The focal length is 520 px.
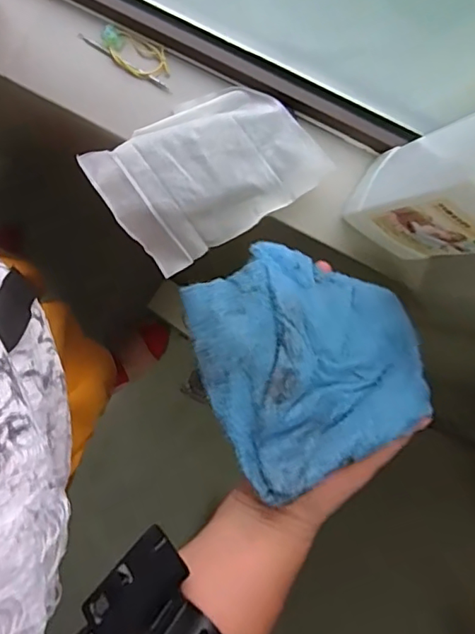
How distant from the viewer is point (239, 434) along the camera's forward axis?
0.438 metres

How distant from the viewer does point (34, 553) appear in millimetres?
241

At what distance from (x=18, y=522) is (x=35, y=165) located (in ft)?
4.136

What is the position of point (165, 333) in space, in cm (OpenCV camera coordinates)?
(-19.3, 2.8, 140.3)

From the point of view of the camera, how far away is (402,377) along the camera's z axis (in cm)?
44.4

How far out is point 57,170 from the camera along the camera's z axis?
4.335 ft

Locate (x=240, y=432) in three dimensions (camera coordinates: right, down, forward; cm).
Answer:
(-0.3, 7.8, 43.9)

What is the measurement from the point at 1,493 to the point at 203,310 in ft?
0.755

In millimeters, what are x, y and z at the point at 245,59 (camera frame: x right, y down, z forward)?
(11, -249, 475)

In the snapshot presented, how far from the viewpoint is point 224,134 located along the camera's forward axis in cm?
48.0

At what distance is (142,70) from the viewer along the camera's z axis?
0.478 meters

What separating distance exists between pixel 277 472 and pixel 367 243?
0.227 meters

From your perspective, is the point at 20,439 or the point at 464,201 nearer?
the point at 20,439

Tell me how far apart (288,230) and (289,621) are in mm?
962

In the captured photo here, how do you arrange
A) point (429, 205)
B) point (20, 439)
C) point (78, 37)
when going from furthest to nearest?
point (78, 37) → point (429, 205) → point (20, 439)

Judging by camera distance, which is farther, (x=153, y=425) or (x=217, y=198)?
(x=153, y=425)

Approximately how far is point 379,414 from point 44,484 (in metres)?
0.251

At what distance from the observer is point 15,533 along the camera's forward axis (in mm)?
232

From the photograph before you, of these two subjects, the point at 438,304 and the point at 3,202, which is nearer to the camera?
the point at 438,304

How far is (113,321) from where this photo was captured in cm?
140.5

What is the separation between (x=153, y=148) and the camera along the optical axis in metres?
0.472

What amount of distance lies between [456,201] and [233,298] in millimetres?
169

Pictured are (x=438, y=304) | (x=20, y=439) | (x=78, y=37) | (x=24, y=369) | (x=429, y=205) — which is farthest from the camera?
(x=438, y=304)
